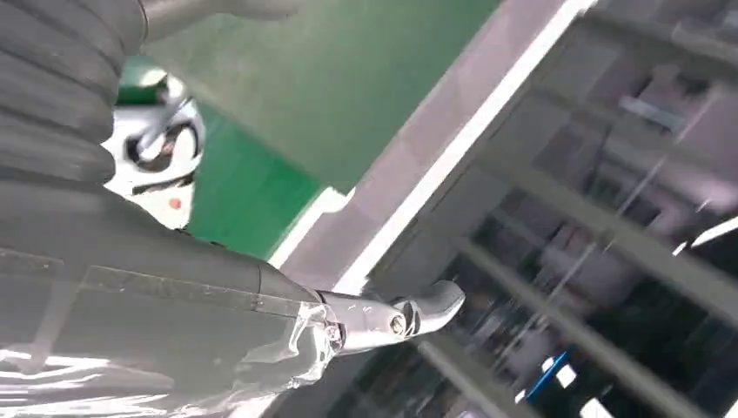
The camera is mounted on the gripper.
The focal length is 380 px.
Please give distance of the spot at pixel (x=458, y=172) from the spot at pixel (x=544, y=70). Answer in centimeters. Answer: 97
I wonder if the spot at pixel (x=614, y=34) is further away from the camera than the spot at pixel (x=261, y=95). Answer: yes
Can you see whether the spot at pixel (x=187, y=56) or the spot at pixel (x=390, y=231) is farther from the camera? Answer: spot at pixel (x=390, y=231)
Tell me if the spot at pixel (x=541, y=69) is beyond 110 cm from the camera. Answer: yes
